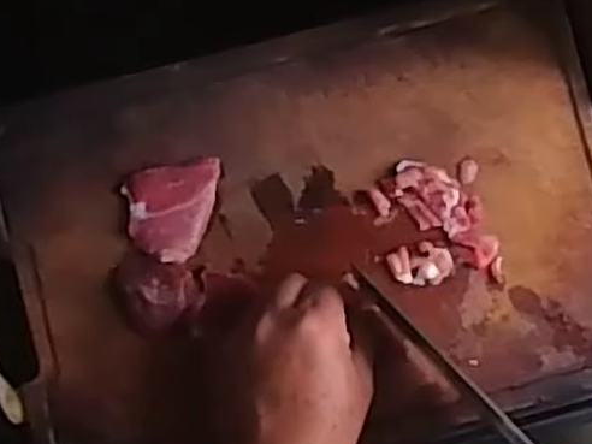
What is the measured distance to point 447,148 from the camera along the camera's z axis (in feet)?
1.87

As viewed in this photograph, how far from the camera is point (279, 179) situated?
57.0cm

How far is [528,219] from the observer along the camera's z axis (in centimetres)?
56.5

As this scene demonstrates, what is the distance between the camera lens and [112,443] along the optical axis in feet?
1.79

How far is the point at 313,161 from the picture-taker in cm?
57.0

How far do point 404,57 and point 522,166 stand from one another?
0.10 meters

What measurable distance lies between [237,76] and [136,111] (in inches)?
2.69

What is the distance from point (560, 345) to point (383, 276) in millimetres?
120

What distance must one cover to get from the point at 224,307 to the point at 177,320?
0.104 ft

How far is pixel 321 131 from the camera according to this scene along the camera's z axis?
57.1 cm

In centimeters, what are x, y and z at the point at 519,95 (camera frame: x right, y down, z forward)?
(14.5, -8.2, 57.4)

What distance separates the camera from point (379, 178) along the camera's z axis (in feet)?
1.86

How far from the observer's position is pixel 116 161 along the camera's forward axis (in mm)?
571

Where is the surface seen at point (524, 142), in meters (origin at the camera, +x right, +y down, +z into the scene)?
(0.148, -0.051, 0.572)

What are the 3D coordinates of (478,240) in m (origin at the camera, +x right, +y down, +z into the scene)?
(0.115, 0.011, 0.556)

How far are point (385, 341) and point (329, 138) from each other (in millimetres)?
134

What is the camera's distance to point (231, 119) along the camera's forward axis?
56.9 centimetres

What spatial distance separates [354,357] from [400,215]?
11.2 centimetres
